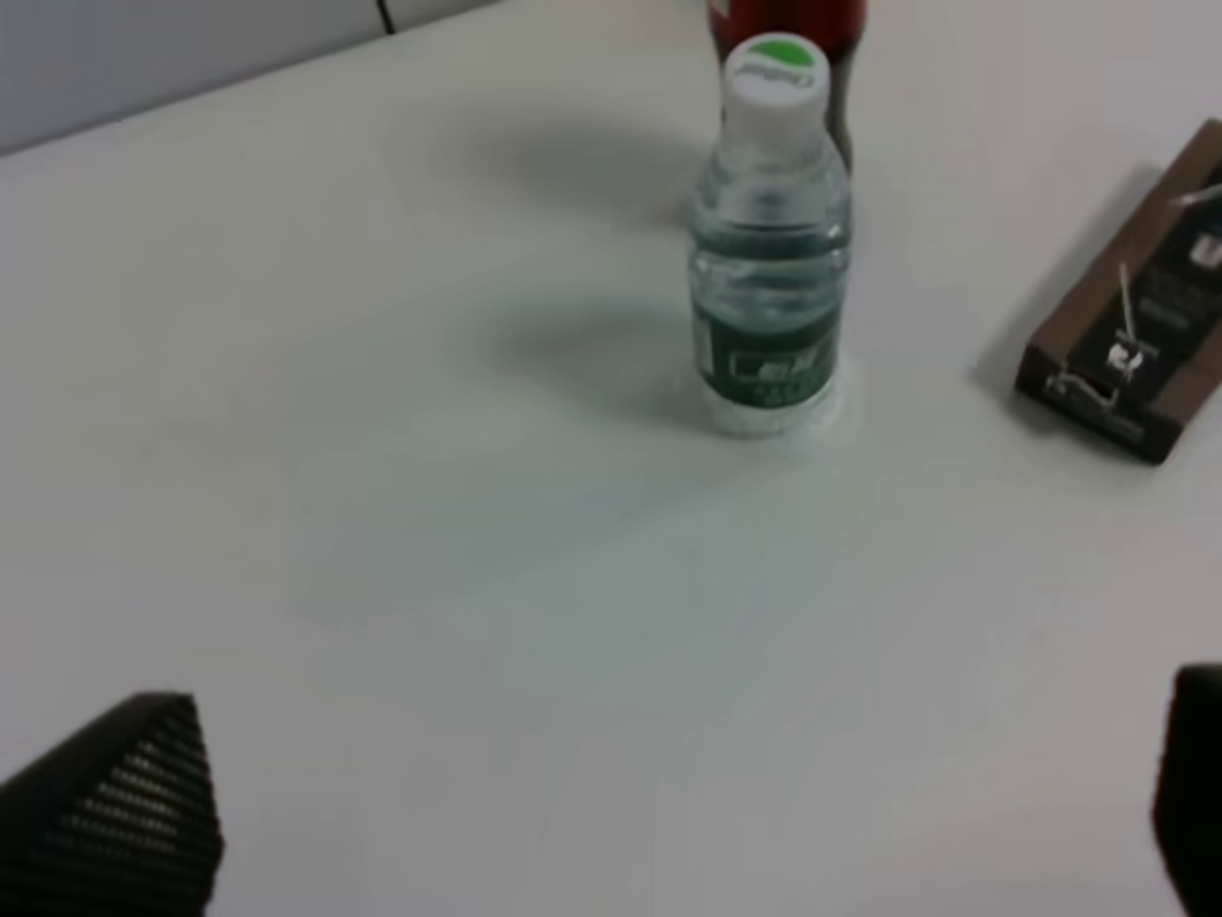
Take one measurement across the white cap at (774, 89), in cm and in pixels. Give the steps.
Physical size ≈ 3.2 cm
Edges: (724, 89), (829, 89)
Size in the image = 829 − 724 = 105 px
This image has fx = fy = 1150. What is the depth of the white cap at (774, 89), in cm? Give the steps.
Distance = focal length × physical size ÷ size in the image = 1150 × 3.2 ÷ 105 = 35.0 cm
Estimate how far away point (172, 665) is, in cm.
42.9
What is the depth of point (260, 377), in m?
0.50
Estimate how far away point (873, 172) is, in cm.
54.0
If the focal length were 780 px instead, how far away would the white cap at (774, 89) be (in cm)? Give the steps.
Distance = focal length × physical size ÷ size in the image = 780 × 3.2 ÷ 105 = 23.8 cm
